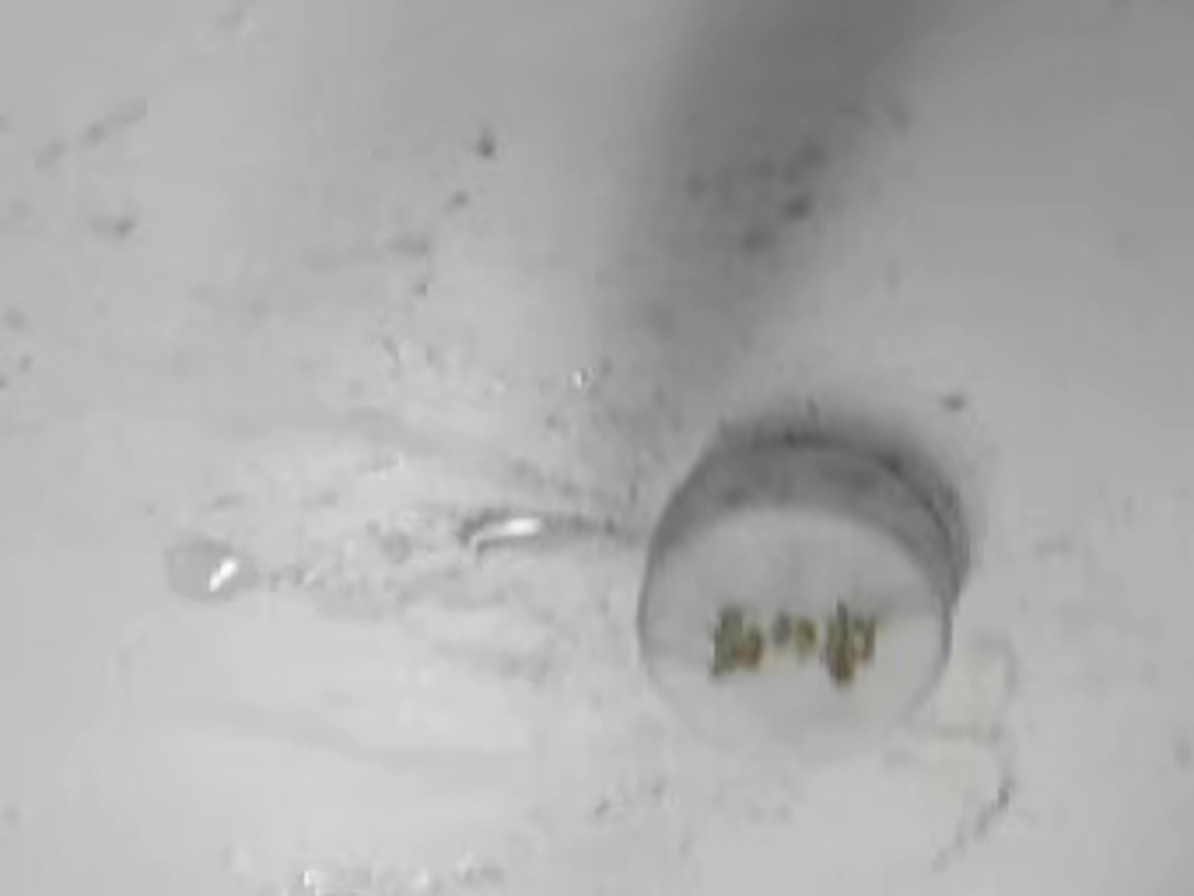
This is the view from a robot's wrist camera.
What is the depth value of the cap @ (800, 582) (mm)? approx. 156 millimetres
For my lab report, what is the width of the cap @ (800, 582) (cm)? approx. 2.9 centimetres
